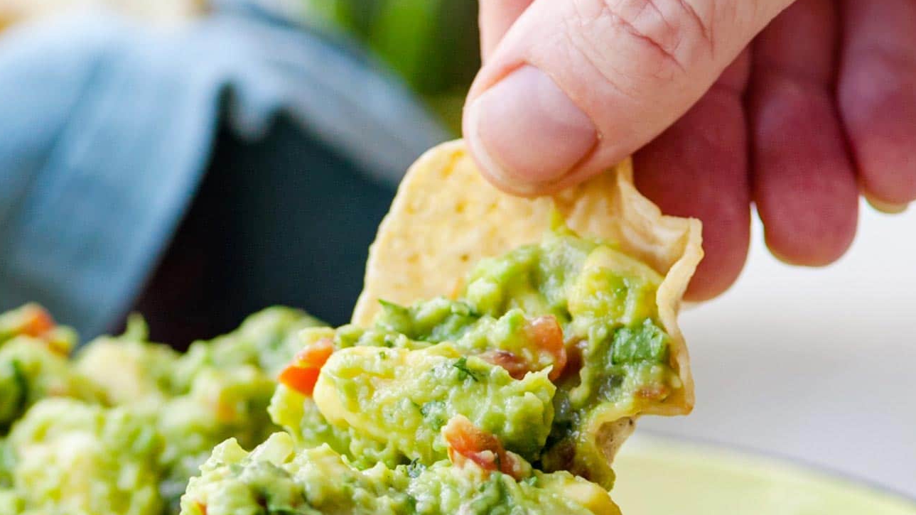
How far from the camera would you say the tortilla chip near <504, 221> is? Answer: I'd say 518mm.
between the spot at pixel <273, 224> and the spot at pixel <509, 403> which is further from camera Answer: The spot at pixel <273, 224>, I'd say.
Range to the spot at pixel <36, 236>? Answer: Maybe 729mm.
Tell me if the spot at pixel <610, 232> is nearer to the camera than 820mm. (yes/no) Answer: yes
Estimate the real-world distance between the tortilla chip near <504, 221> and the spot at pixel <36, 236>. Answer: It comes to 226mm.
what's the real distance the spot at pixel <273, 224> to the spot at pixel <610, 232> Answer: Estimated: 248mm.
